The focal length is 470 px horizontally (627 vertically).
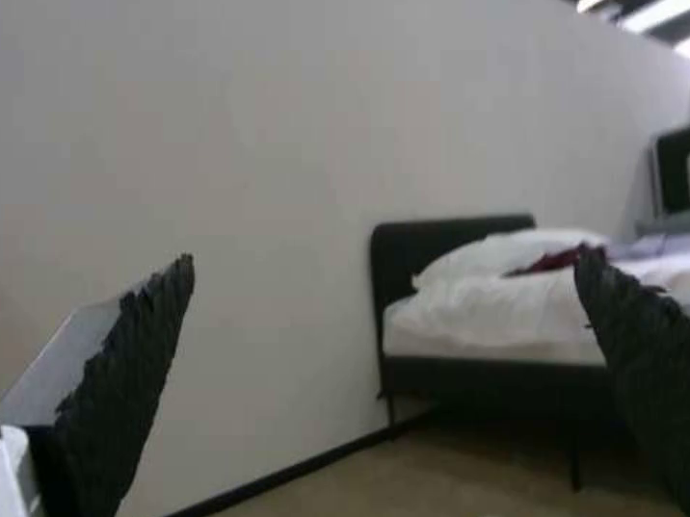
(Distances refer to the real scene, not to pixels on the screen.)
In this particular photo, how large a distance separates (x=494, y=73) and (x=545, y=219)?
0.819m

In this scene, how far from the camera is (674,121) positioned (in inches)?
179.11

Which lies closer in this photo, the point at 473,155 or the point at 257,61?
the point at 257,61

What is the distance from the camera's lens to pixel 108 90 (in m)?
1.720

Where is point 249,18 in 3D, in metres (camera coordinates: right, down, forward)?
(-0.415, -0.778, 2.061)

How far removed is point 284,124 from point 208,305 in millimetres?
693

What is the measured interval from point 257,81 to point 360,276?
820mm

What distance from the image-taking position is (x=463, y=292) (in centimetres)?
191.9

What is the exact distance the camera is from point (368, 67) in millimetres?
2409

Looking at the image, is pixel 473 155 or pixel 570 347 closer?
pixel 570 347

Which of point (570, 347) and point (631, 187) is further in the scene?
point (631, 187)

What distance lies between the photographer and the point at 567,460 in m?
1.720

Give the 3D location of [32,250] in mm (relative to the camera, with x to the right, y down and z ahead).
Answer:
(-1026, -19, 1550)

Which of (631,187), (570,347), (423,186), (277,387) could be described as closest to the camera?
(570,347)

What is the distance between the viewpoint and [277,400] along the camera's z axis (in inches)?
78.24

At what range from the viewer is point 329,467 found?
6.763ft

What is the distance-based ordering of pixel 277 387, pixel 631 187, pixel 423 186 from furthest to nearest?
pixel 631 187
pixel 423 186
pixel 277 387

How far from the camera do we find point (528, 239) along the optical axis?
227.7 centimetres

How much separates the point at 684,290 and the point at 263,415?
1.490m

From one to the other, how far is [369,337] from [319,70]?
98.4cm

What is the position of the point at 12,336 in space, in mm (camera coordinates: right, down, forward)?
(-1063, 187, 1502)

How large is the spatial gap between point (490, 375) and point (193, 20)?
1577mm

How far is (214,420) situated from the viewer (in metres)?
1.833
